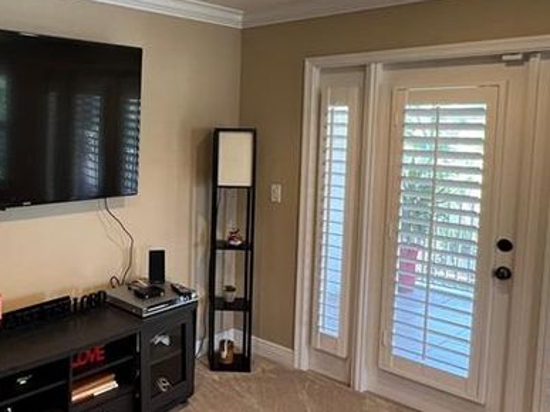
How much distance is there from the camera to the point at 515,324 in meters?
3.21

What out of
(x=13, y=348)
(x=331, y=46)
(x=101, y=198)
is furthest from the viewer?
(x=331, y=46)

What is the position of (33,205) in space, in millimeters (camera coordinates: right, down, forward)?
(-1235, 0, 2618)

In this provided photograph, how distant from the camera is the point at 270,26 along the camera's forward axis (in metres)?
3.82

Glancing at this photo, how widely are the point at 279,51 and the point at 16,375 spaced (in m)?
2.62

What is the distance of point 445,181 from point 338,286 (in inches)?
36.6

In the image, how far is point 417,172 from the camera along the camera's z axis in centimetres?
342

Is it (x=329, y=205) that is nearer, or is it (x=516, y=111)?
(x=516, y=111)

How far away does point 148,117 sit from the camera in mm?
3347

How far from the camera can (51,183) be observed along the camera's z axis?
105 inches

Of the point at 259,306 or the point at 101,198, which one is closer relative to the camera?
the point at 101,198

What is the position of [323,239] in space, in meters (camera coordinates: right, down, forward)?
(0.26, 0.21, 3.78)

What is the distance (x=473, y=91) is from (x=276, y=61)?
1.23 metres

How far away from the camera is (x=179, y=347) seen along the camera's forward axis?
125 inches

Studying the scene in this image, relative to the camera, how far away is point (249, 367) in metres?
3.83

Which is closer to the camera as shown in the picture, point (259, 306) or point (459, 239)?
point (459, 239)

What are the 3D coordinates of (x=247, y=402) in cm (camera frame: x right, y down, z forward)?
(-20, 115, 337)

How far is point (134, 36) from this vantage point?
3191mm

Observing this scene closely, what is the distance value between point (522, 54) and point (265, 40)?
60.4 inches

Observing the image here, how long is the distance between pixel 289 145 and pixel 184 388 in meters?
1.69

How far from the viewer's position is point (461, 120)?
327 centimetres

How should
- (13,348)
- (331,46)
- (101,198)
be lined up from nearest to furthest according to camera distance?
(13,348) → (101,198) → (331,46)

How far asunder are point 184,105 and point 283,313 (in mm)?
1580
